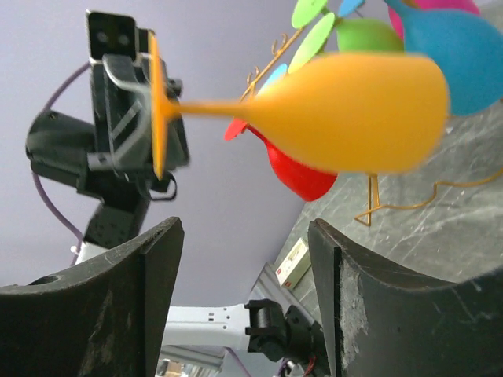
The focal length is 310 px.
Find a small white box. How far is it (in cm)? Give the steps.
Location: (295, 265)
Endpoints: (285, 258), (305, 272)
Span in the image = sqrt((305 - 285)^2 + (272 - 258)^2) = 24 px
True span ≈ 5.6 cm
Depth = focal length * true span / span in the image = 310 * 5.6 / 24 = 72.3 cm
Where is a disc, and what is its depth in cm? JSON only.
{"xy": [311, 46], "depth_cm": 33.2}
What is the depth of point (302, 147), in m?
0.186
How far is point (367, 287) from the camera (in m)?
0.071
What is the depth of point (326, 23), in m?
0.321
